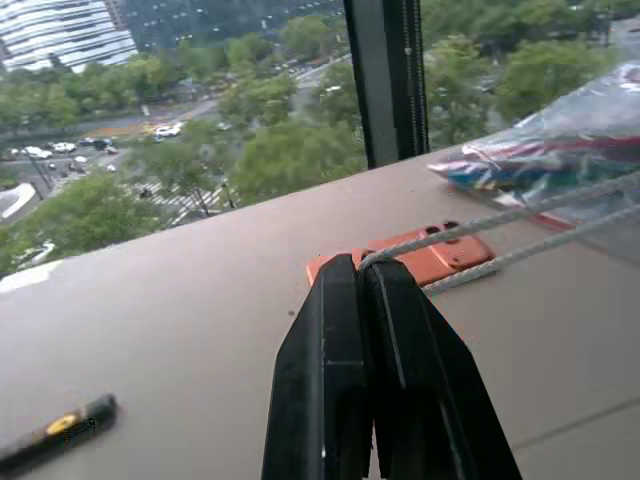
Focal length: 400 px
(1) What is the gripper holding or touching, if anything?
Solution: The gripper is holding a light grey cord at its fingertips.
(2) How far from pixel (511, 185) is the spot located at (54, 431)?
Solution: The straight-line distance between the spot located at (54, 431) and pixel (511, 185) is 0.47 m.
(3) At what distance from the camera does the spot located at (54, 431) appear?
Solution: The camera is separated from the spot located at (54, 431) by 0.30 m.
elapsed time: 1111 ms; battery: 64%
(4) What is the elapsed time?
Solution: 1111 ms
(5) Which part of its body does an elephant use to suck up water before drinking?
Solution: An elephant uses its trunk to suck up water.
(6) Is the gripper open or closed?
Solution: The gripper is closed, with its fingertips together.
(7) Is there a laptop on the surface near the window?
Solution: No, there isn't.
